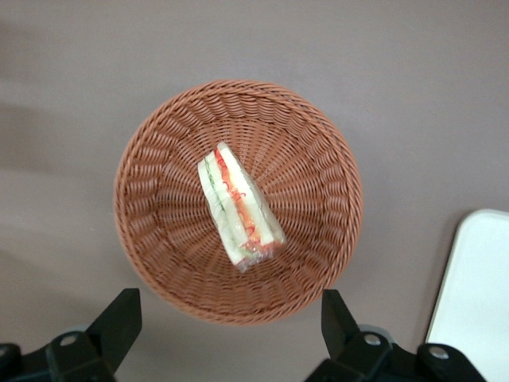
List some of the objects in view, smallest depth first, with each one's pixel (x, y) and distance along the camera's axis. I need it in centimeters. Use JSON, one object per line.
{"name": "wrapped sandwich", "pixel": [250, 233], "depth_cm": 29.7}
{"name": "brown wicker basket", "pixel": [306, 170], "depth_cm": 39.5}
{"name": "white tray", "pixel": [471, 315], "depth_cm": 42.9}

